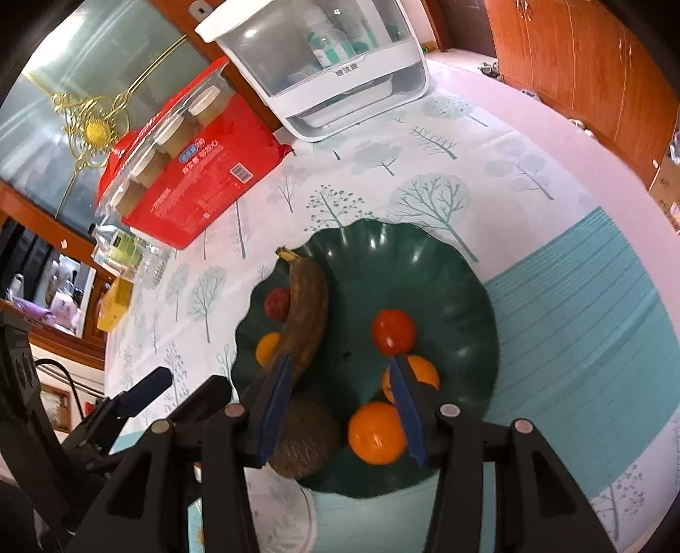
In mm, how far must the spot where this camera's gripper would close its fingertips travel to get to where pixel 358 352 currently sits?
87

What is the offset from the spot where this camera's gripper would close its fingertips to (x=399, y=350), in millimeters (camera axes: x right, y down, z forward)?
(42, 6, 54)

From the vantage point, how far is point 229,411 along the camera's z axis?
0.074 metres

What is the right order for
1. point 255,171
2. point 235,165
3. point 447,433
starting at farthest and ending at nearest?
point 255,171
point 235,165
point 447,433

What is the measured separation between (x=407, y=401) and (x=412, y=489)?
13.7 centimetres

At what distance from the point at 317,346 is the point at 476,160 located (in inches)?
10.37

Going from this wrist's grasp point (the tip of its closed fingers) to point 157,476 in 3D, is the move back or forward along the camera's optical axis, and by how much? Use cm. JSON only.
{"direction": "back", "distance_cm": 8.5}

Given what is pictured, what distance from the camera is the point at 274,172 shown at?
1.304ft

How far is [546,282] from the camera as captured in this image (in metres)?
0.169

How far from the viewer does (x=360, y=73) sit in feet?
0.863

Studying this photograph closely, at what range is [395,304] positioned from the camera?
0.214 m

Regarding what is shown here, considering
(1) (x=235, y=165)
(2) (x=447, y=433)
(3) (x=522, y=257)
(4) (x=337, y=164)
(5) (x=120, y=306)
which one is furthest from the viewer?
(5) (x=120, y=306)

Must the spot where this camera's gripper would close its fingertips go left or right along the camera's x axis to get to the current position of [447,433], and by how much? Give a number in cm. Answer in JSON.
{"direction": "right", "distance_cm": 3.3}

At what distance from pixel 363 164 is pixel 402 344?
0.241 m

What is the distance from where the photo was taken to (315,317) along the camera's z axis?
215 millimetres

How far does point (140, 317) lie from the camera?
0.447m

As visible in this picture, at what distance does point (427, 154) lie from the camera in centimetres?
27.3

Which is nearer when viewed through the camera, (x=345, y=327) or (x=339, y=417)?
(x=339, y=417)

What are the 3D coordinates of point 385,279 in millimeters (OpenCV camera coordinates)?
(39, -11, 226)

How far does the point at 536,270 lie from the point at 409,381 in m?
0.171

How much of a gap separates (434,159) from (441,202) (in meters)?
0.071

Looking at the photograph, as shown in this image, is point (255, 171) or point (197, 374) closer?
point (197, 374)

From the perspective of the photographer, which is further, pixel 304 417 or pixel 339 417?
pixel 339 417

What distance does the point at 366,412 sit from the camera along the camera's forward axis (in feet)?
0.541

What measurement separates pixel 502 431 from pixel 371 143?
0.363m

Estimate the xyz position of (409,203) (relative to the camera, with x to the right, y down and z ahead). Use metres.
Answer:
(0.073, -0.094, 0.256)

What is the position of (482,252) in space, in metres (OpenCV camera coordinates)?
(0.126, -0.036, 0.206)
